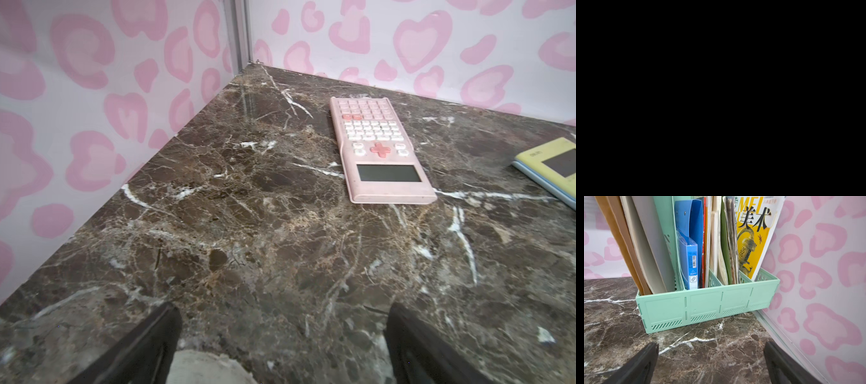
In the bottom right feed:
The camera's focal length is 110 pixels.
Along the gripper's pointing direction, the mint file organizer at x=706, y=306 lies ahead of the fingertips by 137mm.
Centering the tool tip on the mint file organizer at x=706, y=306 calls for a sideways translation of 7mm left.
